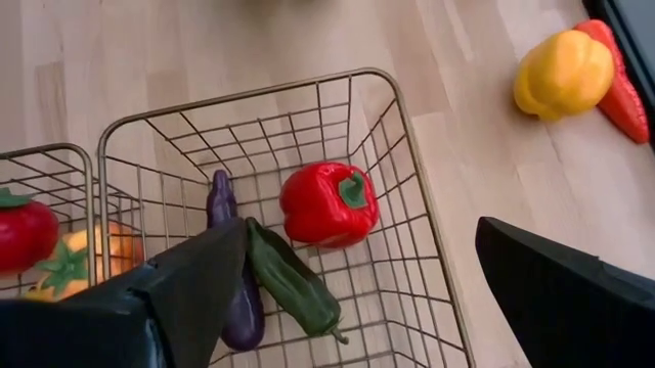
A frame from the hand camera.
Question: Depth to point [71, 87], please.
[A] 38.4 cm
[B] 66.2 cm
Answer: A

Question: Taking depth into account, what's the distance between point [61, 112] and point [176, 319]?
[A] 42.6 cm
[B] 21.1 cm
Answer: A

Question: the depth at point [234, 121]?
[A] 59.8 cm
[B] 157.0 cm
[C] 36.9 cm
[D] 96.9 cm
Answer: C

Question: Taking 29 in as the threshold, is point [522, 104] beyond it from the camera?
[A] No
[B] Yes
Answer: A

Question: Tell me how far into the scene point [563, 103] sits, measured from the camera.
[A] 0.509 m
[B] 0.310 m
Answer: B

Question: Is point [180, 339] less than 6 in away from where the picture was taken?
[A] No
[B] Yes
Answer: B

